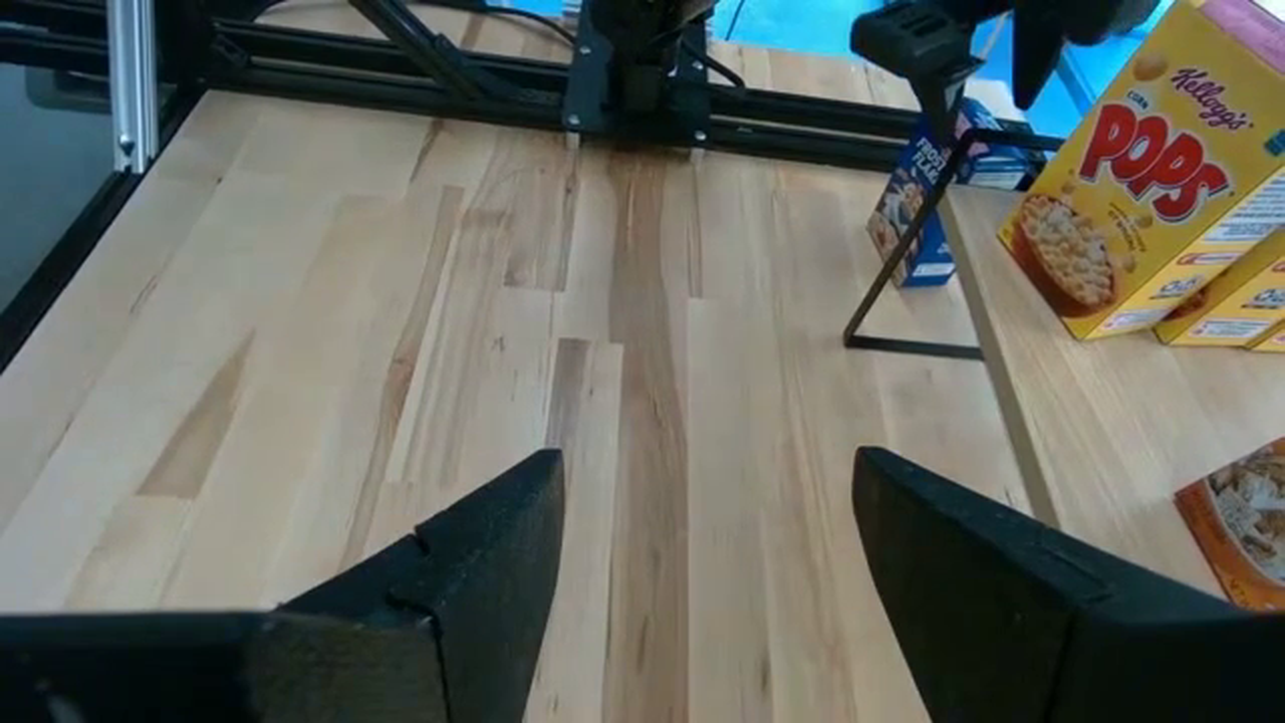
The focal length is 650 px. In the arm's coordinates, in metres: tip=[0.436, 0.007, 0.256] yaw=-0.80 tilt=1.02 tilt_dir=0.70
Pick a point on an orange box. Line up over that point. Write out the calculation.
Orange box: at (1233, 503)
Spot straight below the gripper: below the picture
Offset right in the picture ~ 0.211 m
Offset up in the picture ~ 0.050 m
Picture right, in the arm's axes = (cos(yaw), sin(yaw)) = (cos(-0.80), sin(-0.80)) = (0.697, -0.717)
Picture up, in the arm's axes = (-sin(yaw), cos(yaw)) = (0.717, 0.697)
Move = offset right * picture right + offset up * picture up = 0.211 * (0.697, -0.717) + 0.050 * (0.717, 0.697) = (0.183, -0.116) m
Target = tip + move = (0.436, 0.007) + (0.183, -0.116) = (0.619, -0.109) m
Length of the move = sqrt(0.183**2 + (-0.116)**2) = 0.217 m
Lined up before moving (within 0.02 m)? 0.217 >= 0.02, so no
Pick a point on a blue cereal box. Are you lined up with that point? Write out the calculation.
Blue cereal box: at (996, 167)
Spot straight below the gripper: below the picture
Offset right in the picture ~ 0.227 m
Offset up in the picture ~ 0.302 m
Picture right, in the arm's axes = (cos(yaw), sin(yaw)) = (cos(-0.80), sin(-0.80)) = (0.697, -0.717)
Picture up, in the arm's axes = (-sin(yaw), cos(yaw)) = (0.717, 0.697)
Move = offset right * picture right + offset up * picture up = 0.227 * (0.697, -0.717) + 0.302 * (0.717, 0.697) = (0.375, 0.048) m
Target = tip + move = (0.436, 0.007) + (0.375, 0.048) = (0.811, 0.055) m
Length of the move = sqrt(0.375**2 + 0.048**2) = 0.378 m
Lined up (within 0.02 m)? 0.378 >= 0.02, so no
